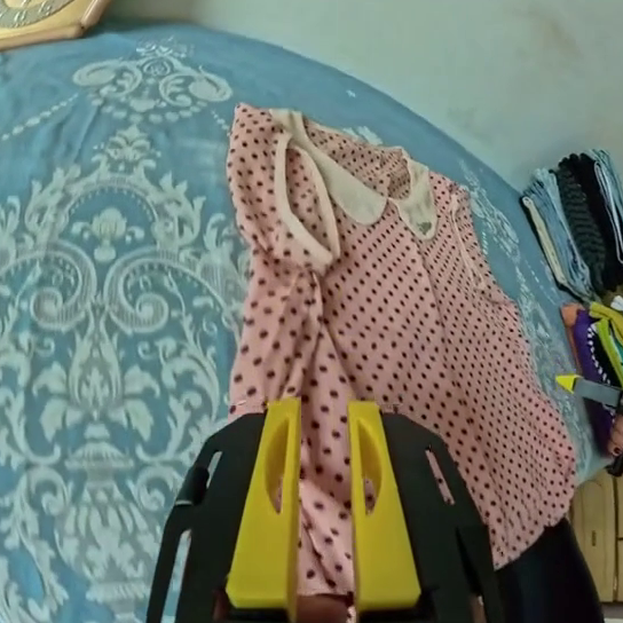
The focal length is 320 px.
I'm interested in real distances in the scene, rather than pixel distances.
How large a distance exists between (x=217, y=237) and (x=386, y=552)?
0.27 m

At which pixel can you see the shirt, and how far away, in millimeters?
(388, 314), 333 millimeters

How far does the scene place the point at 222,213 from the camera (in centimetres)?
29.9

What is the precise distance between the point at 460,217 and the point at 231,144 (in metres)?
0.40

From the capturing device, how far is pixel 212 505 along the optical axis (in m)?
0.07

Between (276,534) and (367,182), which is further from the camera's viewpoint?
(367,182)

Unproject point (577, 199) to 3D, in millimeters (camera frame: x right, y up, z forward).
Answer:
(745, 391, 746)

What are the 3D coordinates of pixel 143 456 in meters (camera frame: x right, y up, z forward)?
(-0.106, -0.082, 0.169)

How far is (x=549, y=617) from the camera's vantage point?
0.712 ft

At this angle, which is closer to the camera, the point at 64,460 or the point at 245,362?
the point at 64,460

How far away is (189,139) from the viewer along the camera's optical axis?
1.092ft

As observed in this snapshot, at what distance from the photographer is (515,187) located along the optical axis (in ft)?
3.20

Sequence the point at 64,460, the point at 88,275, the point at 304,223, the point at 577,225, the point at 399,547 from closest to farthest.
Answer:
the point at 399,547
the point at 64,460
the point at 88,275
the point at 304,223
the point at 577,225

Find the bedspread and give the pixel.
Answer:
(33, 348)

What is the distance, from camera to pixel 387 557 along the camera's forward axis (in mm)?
55

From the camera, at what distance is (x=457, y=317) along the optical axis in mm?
396

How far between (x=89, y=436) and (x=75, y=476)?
0.03 m

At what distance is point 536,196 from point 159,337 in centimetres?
108.7

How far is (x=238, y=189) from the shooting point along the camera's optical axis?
0.31 m
